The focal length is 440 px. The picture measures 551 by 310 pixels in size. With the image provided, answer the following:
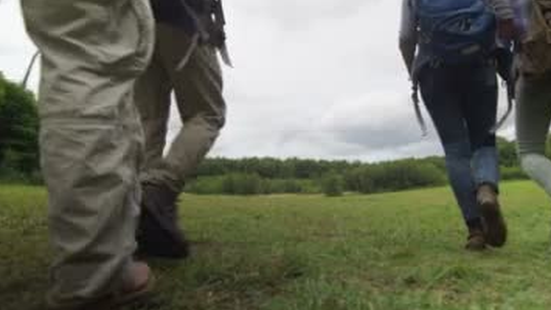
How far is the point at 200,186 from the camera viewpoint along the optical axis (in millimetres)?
23808

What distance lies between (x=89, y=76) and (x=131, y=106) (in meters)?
0.17

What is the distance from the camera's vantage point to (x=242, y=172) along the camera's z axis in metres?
28.4

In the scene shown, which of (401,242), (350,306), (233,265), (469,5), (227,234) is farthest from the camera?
(227,234)

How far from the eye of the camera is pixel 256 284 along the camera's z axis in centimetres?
185

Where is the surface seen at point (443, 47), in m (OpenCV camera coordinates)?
(1.05, -0.67, 2.65)

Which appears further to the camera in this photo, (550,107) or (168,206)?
(550,107)

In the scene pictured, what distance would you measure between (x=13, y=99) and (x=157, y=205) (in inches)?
1544

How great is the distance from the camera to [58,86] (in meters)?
1.46

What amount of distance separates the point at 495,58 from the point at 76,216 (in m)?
2.75

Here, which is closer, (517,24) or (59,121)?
(59,121)

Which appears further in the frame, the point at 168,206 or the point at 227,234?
the point at 227,234

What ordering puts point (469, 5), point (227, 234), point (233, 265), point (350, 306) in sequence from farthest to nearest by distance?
point (227, 234), point (469, 5), point (233, 265), point (350, 306)

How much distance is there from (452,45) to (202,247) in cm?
207

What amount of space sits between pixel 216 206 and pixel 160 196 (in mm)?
5881

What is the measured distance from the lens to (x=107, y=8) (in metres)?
1.53

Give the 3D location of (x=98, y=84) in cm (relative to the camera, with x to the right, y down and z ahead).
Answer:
(-56, -23, 148)

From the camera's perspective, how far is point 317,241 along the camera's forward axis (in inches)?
133

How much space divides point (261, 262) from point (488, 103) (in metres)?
1.85

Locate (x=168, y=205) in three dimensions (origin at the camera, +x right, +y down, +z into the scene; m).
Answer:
(-0.55, 0.26, 2.42)

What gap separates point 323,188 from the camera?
1065 inches

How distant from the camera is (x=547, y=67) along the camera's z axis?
2.59 m

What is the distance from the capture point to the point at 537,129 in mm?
2953
